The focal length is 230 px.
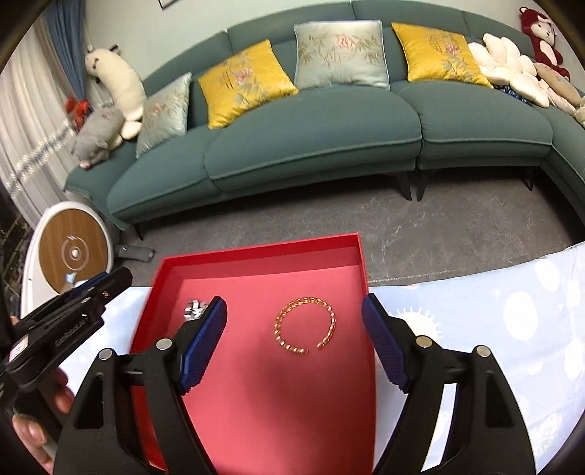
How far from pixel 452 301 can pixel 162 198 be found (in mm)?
937

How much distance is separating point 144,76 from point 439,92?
1.788 m

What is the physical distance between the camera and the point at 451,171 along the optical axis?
0.821 metres

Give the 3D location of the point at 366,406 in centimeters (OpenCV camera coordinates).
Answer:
(5.9, 13.7, 13.7)

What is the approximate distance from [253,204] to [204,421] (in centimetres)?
96.0

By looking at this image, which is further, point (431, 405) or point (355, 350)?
point (355, 350)

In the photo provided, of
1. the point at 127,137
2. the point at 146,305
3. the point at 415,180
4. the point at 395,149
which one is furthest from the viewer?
the point at 127,137

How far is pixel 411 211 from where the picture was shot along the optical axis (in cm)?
75.1

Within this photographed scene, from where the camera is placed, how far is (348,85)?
2.490ft

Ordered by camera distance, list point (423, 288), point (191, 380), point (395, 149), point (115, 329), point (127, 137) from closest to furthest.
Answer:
point (191, 380), point (423, 288), point (115, 329), point (395, 149), point (127, 137)

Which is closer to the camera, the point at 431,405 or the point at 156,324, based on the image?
the point at 431,405

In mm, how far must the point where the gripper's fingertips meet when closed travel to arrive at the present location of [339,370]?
94

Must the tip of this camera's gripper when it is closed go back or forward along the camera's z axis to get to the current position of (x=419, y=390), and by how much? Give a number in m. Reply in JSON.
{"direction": "back", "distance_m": 0.081}

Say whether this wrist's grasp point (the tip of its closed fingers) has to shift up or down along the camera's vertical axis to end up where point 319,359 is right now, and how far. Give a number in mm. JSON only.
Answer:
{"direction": "down", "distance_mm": 72}

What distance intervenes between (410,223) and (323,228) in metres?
0.324

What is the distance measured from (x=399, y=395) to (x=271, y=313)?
0.148m

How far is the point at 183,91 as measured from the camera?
905 millimetres

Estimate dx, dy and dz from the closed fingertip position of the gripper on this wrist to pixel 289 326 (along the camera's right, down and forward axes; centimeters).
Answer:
(-0.4, 5.0, 7.8)

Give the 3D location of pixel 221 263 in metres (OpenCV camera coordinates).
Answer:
(-0.082, 0.031, 0.249)

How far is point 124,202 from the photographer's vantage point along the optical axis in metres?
0.833

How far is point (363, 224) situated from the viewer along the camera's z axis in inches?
30.69

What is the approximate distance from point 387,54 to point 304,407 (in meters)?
1.189

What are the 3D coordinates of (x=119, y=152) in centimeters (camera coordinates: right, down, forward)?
(-101.0, -49.5, 95.2)

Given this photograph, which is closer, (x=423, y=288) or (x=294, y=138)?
(x=423, y=288)

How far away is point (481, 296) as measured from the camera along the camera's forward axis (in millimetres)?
159

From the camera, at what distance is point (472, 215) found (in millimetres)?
646

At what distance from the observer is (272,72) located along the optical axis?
2.646 feet
